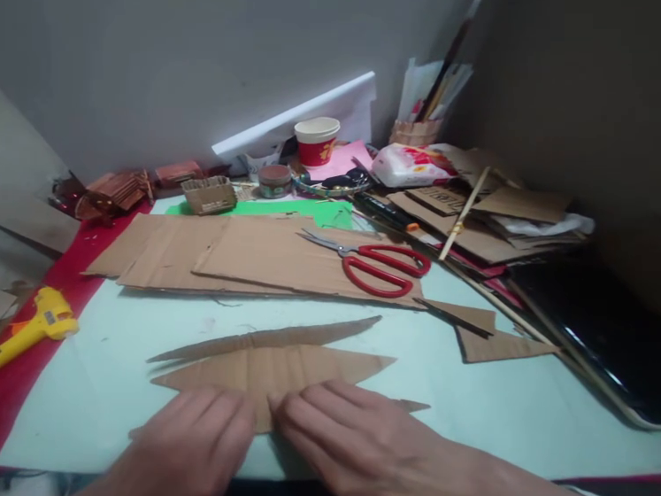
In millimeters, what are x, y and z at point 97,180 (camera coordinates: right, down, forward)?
(-411, -166, 409)

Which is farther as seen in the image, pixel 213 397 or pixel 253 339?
pixel 253 339

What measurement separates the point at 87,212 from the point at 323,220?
0.415 m

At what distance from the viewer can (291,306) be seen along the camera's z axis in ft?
1.032

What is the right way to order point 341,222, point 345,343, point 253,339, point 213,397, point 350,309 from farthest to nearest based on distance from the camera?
1. point 341,222
2. point 350,309
3. point 345,343
4. point 253,339
5. point 213,397

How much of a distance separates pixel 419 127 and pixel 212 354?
0.537m

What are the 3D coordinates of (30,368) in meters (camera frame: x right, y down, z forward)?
(-0.314, 0.172, 0.211)

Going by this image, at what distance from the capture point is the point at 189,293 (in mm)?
297

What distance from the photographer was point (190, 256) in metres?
0.328

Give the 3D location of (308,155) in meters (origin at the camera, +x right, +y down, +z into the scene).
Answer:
(-0.042, -0.223, 0.524)

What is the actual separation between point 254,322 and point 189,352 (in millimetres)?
83

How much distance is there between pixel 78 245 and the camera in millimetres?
375

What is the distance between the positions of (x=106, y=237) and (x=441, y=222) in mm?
517

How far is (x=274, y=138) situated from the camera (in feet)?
1.681

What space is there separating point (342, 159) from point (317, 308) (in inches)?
15.99

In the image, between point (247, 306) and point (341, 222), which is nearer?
point (247, 306)

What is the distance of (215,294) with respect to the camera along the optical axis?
302 millimetres

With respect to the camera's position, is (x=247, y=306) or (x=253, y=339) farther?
(x=247, y=306)

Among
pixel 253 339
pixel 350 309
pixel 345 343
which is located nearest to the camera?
pixel 253 339

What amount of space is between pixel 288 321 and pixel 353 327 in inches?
2.68

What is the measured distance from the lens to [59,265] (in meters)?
0.336

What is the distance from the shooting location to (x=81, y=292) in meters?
0.296

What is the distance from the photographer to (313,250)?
0.369m
